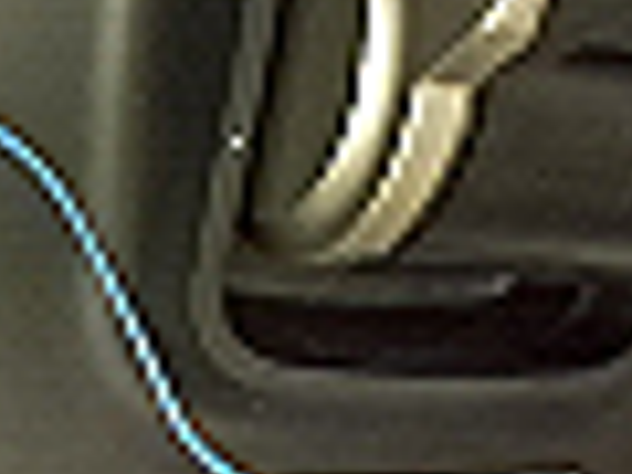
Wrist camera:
- which one closer to camera, the spot at (184, 321) or the spot at (395, 110)?
- the spot at (395, 110)
- Estimate the distance between the camera and the spot at (331, 89). Report lengths in centimeters.
- 26.9 cm
- i need the depth for the spot at (100, 300)
Report lengths in centimeters.
- 30.9 cm
- Depth to the spot at (26, 89), please. Report lengths in centimeters.
- 28.4 cm
- Say the depth of the spot at (47, 226). Report lengths in centimeters.
- 29.5 cm
- Can you measure the spot at (47, 226) to the spot at (26, 89) in centimeters?
- 4.4 cm
